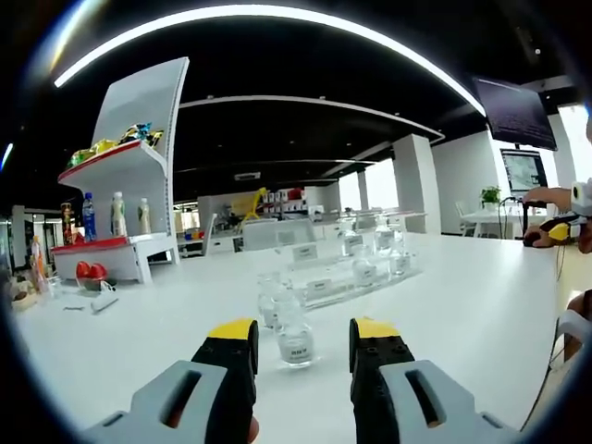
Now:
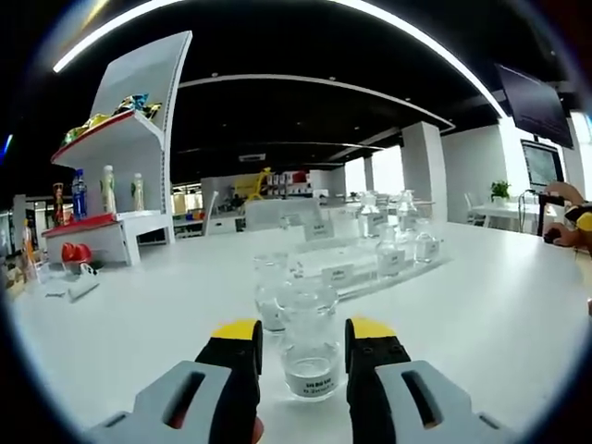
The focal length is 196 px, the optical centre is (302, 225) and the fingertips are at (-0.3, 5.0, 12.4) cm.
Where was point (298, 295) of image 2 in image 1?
[290, 302]
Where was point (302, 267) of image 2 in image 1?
[292, 282]
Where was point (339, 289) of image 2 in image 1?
[322, 298]
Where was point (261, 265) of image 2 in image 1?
[261, 280]
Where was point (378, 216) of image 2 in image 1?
[354, 239]
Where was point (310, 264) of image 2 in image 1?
[298, 279]
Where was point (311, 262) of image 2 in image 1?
[298, 278]
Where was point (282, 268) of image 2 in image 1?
[276, 283]
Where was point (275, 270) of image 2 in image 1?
[271, 284]
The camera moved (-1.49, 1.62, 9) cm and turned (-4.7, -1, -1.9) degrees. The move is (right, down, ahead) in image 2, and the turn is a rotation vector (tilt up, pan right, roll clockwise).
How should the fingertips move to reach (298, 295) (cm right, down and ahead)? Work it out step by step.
In image 1: (290, 302)
Lens distortion: too large to triangulate
Depth by eye ≈ 11.2 cm
Right of the camera ≈ -0.2 cm
Down from the camera ≈ 4.2 cm
From the fingertips = (right, down, depth) - fingertips = (-0.2, 4.2, 11.2) - (-0.3, 5.0, 12.4) = (0.1, -0.8, -1.2) cm
Between the fingers? yes
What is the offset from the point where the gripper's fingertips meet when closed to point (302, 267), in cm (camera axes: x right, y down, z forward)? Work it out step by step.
In image 1: (292, 282)
Lens distortion: small
Corrected for the turn = (292, 282) rotated by (4.7, 1, 1.9) degrees = (294, 265)
Shift in x = 294 - 302 = -8 px, too small to triangulate
Depth by eye ≈ 27.2 cm
Right of the camera ≈ 0.1 cm
Down from the camera ≈ 6.0 cm
From the fingertips = (right, down, depth) - fingertips = (0.1, 6.0, 27.2) - (-0.3, 5.0, 12.4) = (0.4, 1.0, 14.8) cm
Between the fingers? no
